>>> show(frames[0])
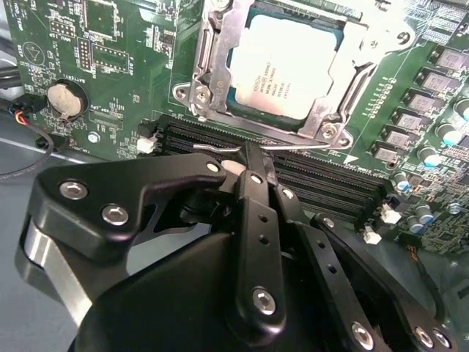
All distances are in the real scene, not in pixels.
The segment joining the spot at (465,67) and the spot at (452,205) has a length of 8.7 centimetres.
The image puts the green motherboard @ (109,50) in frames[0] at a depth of 15.4 centimetres.
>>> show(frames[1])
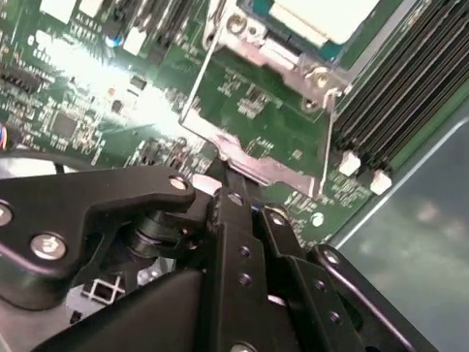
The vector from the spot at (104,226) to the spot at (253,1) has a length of 12.2 centimetres.
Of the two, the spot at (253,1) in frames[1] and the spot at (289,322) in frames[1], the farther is the spot at (253,1) in frames[1].
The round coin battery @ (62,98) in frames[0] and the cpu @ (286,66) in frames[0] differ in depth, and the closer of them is the cpu.
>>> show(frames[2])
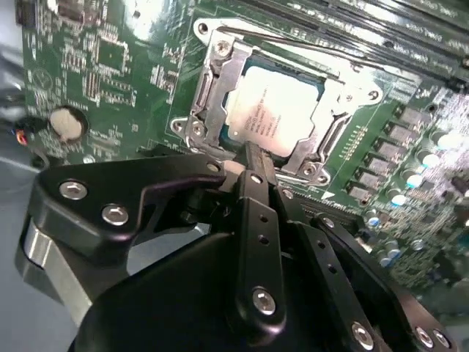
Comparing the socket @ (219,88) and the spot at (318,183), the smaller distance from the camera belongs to the socket @ (219,88).
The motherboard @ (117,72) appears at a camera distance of 16.5 centimetres.
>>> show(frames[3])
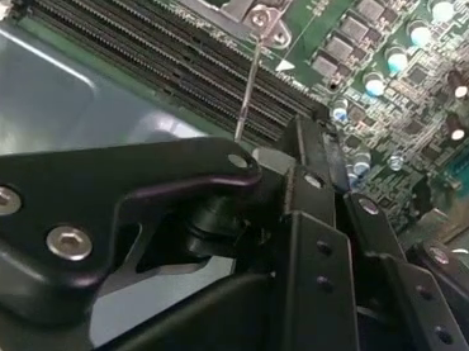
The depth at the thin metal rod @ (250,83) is 23.0 centimetres.
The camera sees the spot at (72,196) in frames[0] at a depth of 6.8 centimetres.
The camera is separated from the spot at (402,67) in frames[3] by 20.7 centimetres.
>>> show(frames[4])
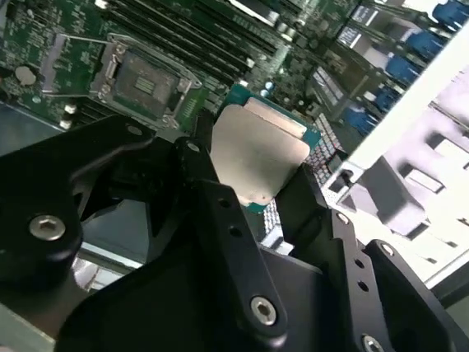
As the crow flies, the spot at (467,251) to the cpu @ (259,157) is 50.6 centimetres.
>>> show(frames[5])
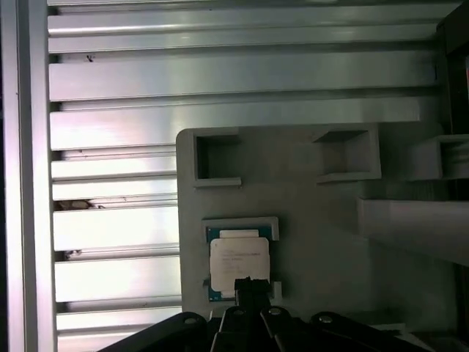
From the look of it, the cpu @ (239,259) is 21.0 centimetres from the camera.
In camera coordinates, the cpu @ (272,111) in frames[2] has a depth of 15.7 centimetres.
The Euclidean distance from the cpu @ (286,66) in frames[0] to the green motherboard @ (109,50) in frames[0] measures 9.4 centimetres.
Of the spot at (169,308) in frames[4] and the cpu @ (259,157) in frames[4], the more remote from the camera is the cpu @ (259,157) in frames[4].
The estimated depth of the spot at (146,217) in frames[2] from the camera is 9.1 centimetres.
